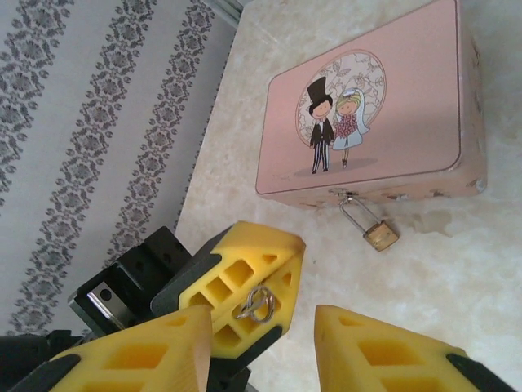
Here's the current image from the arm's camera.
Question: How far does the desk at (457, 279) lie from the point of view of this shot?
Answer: 30.9 centimetres.

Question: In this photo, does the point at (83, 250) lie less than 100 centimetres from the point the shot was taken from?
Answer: Yes.

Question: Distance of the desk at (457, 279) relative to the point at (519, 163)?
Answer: 12.2 centimetres.

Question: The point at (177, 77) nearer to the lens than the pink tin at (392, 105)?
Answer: No.

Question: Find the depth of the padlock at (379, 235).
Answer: 35.5 centimetres.

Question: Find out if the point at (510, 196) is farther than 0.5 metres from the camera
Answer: No.

